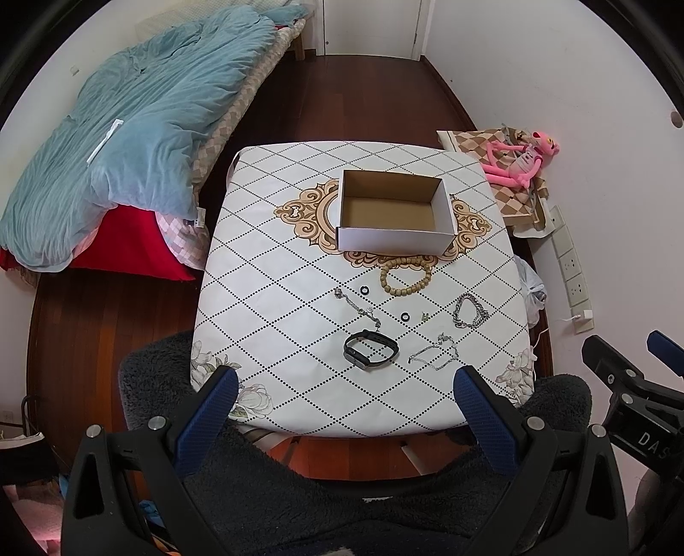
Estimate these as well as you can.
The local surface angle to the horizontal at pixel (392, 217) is 1°.
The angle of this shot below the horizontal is 67°.
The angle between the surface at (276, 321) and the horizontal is 0°.
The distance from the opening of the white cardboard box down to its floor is 66 mm.
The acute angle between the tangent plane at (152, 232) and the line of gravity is 17°.
